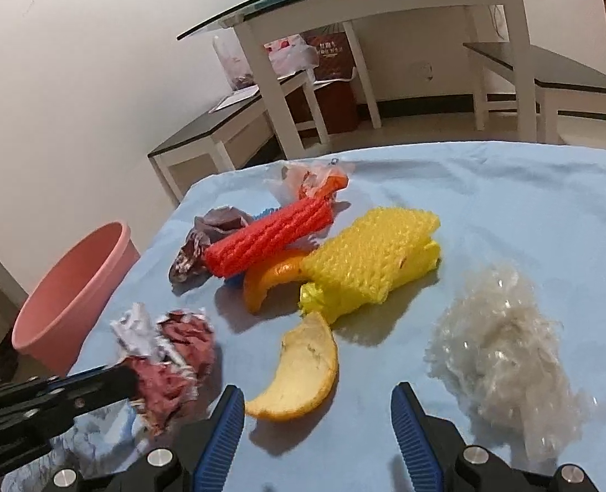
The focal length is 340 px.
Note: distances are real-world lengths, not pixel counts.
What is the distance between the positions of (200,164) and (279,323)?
1.304 metres

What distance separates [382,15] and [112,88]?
1.353 meters

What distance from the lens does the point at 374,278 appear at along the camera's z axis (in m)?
0.178

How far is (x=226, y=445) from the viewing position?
0.087 m

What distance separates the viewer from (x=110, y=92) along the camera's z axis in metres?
0.965

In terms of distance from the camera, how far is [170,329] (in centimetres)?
19.3

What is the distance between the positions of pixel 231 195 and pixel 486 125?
156.3 cm

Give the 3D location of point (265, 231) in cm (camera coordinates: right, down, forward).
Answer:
(-2.6, -1.0, 23.0)

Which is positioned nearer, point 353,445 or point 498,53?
point 353,445

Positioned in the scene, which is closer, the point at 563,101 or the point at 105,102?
the point at 563,101

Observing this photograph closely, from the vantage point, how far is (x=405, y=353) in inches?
6.67

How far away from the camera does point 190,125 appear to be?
1246mm

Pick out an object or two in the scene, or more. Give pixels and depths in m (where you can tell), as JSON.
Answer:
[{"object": "wrapper", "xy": [168, 362], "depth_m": 0.177}, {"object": "orange peel", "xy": [267, 279], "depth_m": 0.223}, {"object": "red foam net", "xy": [267, 241]}, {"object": "yellow foam fruit net", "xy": [373, 257]}]

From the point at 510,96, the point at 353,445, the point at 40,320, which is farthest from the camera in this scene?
the point at 510,96

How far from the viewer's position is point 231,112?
1.128 meters

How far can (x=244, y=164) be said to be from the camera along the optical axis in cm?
167.6

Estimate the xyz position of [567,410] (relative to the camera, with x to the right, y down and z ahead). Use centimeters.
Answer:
(9.5, 5.4, 8.4)

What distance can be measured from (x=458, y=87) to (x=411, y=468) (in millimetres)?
1996
